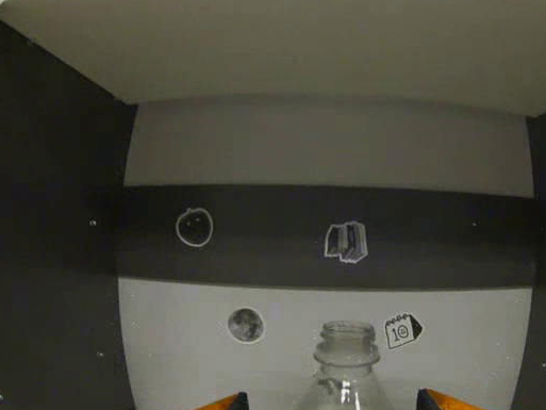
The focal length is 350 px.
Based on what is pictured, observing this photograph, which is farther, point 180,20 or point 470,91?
point 470,91

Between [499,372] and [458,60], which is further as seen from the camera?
[499,372]

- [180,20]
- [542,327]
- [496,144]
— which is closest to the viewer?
[180,20]

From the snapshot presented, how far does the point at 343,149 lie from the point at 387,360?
264 millimetres

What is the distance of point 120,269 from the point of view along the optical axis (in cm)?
37.0

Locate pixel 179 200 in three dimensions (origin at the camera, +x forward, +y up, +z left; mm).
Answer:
(370, 7, 104)

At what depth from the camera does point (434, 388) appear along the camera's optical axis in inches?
12.15

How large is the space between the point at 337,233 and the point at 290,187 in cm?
7.3

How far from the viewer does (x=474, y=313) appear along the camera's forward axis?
1.033ft

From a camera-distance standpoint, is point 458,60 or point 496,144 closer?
point 458,60

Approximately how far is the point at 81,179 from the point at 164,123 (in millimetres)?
126

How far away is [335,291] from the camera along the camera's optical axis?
33.8 cm

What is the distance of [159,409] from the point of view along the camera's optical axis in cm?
34.6

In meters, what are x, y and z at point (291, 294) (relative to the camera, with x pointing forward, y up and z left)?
(0.343, -0.103, -0.017)

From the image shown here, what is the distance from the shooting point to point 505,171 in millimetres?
332

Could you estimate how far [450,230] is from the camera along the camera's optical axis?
13.04 inches

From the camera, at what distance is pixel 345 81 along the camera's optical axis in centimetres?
32.7

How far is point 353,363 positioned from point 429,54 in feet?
0.911

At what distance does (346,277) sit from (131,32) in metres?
0.336

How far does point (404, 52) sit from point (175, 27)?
19.3 cm

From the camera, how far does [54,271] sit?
0.266 meters

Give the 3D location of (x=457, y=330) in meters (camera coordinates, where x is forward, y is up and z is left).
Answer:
(0.315, -0.155, -0.199)

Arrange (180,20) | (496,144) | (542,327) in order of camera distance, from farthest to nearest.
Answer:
(496,144)
(542,327)
(180,20)
